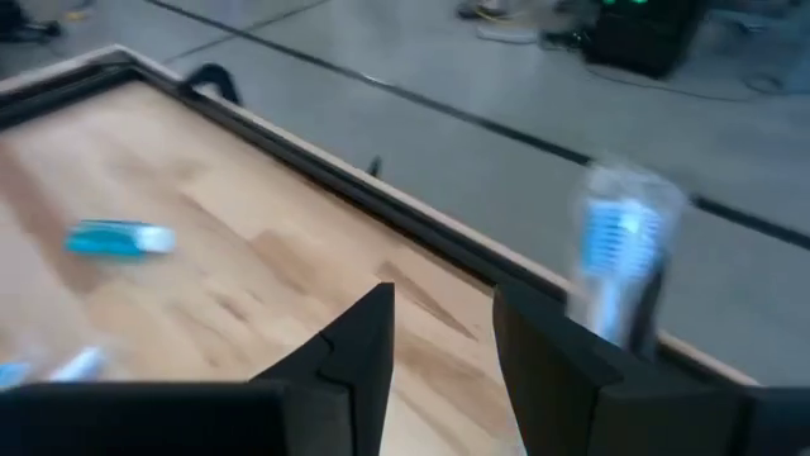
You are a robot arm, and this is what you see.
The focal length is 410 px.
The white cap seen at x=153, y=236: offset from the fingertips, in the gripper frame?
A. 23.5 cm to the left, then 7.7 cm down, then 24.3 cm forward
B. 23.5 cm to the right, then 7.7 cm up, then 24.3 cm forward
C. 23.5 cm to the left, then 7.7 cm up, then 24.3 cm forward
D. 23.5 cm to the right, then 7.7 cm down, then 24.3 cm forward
A.
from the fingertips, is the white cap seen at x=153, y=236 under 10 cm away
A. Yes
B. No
B.
